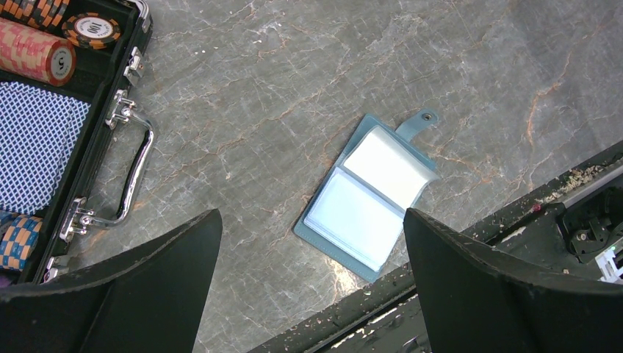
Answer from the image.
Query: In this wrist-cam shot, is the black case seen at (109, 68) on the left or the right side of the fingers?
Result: left
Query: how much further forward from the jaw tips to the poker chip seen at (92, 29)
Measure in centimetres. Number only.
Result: 19.2
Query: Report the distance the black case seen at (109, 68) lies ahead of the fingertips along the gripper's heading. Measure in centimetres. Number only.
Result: 15.8
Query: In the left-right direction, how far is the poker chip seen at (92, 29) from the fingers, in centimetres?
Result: left by 19.1
